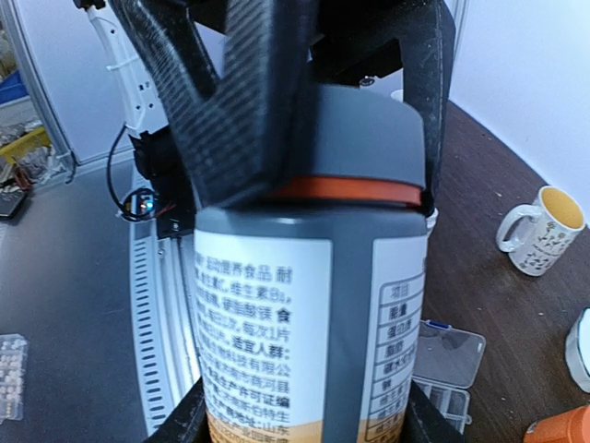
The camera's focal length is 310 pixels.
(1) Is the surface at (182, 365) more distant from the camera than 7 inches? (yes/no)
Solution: yes
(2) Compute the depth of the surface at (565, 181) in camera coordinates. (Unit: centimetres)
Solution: 52.3 centimetres from the camera.
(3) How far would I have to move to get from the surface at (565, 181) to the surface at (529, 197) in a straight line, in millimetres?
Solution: Approximately 138 millimetres.
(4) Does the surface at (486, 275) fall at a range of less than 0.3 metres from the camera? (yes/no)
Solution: no
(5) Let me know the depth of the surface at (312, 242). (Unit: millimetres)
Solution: 48 millimetres, roughly.
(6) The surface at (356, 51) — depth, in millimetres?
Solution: It's 101 millimetres away.
